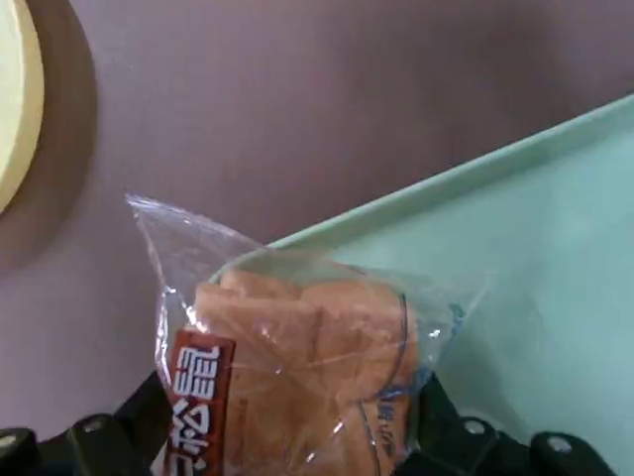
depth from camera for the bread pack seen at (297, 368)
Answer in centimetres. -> About 11.6 cm.
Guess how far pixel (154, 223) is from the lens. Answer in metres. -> About 0.173 m.
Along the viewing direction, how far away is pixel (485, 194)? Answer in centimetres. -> About 15.4 cm.
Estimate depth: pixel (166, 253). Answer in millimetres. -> About 172 mm.
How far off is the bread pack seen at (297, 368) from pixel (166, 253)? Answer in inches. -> About 3.5 in.
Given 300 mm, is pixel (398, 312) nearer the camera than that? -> Yes.
